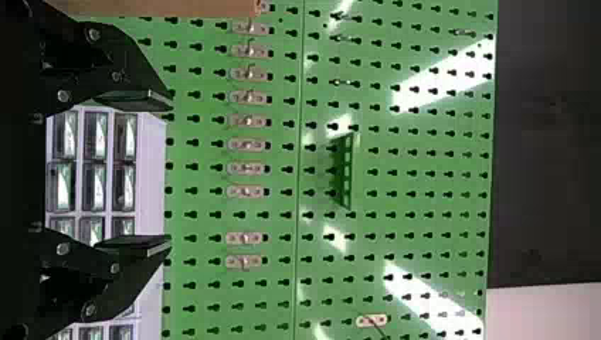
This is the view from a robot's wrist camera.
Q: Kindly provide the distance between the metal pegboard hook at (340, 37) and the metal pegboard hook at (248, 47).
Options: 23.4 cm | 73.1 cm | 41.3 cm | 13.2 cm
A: 23.4 cm
